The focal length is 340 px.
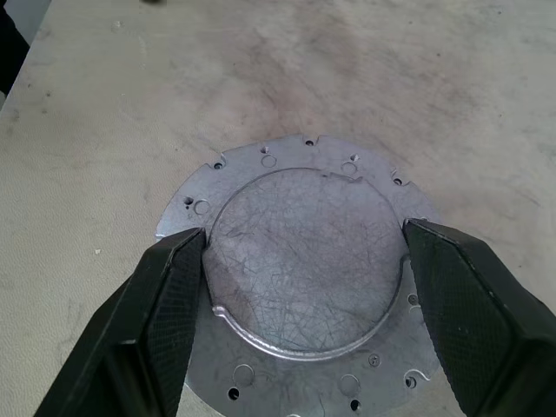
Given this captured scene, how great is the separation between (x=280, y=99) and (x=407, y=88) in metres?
0.073

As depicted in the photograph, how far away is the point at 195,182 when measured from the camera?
0.371 feet

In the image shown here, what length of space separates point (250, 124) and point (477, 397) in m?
0.155

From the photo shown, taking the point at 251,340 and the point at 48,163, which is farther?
the point at 48,163

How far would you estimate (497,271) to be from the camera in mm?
68

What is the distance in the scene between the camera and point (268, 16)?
22.2cm

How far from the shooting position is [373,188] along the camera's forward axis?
0.111 metres

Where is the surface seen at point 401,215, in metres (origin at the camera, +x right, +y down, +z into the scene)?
(0.040, 0.002, 0.108)

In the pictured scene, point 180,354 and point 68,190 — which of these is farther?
point 68,190

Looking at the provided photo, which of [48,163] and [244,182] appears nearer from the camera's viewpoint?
[244,182]

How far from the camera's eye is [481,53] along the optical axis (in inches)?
8.21

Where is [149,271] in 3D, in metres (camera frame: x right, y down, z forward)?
(-0.026, 0.013, 0.072)

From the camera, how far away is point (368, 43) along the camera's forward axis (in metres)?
0.212

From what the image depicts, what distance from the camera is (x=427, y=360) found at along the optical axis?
9.2 centimetres

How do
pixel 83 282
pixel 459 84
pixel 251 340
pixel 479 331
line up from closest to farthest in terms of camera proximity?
pixel 479 331, pixel 251 340, pixel 83 282, pixel 459 84

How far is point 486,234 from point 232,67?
162 mm

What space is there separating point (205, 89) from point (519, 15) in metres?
0.208

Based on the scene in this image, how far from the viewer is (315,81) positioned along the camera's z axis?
201 mm

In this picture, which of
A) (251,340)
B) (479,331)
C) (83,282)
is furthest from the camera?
(83,282)

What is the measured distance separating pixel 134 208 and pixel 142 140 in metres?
0.040

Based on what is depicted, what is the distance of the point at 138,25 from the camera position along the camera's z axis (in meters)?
0.218

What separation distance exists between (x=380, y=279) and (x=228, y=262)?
4.3cm

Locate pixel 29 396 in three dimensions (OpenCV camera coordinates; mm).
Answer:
(-88, 67, 125)
